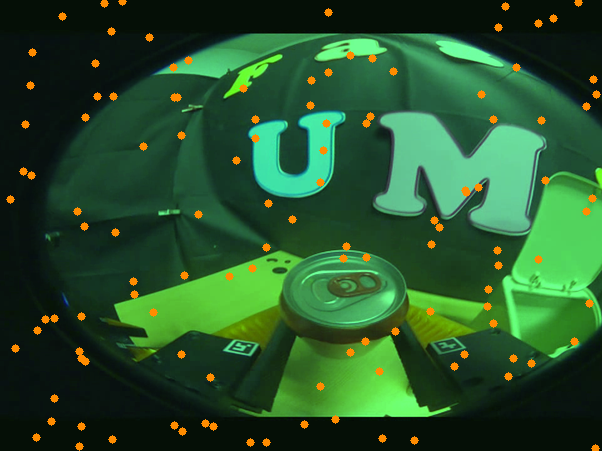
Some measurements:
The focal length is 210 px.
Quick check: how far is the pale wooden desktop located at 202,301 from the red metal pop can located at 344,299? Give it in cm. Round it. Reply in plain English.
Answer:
Around 70 cm.
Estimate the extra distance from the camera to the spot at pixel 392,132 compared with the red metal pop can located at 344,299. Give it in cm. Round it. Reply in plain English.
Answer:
My estimate is 26 cm.
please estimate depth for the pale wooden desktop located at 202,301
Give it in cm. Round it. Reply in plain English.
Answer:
Close to 61 cm.
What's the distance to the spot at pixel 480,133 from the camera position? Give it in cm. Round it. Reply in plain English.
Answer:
Approximately 22 cm.
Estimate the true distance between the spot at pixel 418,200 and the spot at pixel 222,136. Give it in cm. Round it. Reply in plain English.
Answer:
69 cm or so.
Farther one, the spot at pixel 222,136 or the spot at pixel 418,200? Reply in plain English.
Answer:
Farther: the spot at pixel 222,136
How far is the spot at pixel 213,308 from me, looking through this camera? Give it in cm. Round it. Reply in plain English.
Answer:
It's 57 cm away.
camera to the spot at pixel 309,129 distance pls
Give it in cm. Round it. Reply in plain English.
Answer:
Maybe 46 cm.
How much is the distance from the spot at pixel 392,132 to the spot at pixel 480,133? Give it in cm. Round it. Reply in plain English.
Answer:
About 19 cm.
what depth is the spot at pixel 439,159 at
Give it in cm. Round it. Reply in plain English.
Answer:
Depth: 30 cm.
